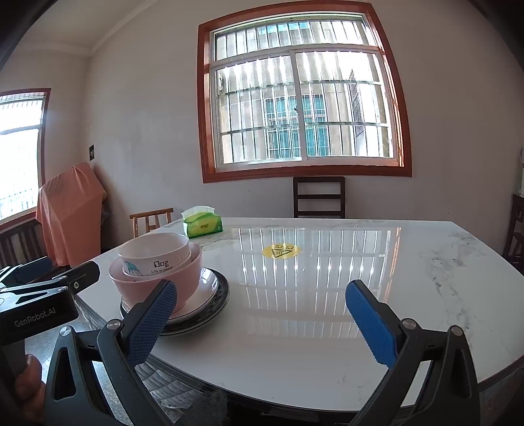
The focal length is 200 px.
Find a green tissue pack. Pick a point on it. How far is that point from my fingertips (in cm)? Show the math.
Where the fingertips would meet: pixel (263, 278), depth ≈ 12.9 cm
Green tissue pack: pixel (200, 219), depth ≈ 68.7 cm
Forward = object depth - fingertip depth = 68.7 - 12.9 = 55.8 cm
Right of the fingertips ≈ -21.4 cm
Down from the fingertips ≈ -4.8 cm
Straight-line distance = sqrt(forward^2 + right^2 + down^2) = sqrt(55.8^2 + (-21.4)^2 + (-4.8)^2) = 60.0 cm
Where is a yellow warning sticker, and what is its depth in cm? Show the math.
Location: (277, 250)
Opposite edges: (262, 251), (300, 251)
Apparent size = 300 - 262 = 38 px
Actual size ≈ 9.9 cm
Distance = focal length * actual size / apparent size = 200 * 9.9 / 38 = 52.1 cm
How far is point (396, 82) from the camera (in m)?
0.899
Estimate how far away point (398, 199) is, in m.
1.143
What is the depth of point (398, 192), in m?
1.132
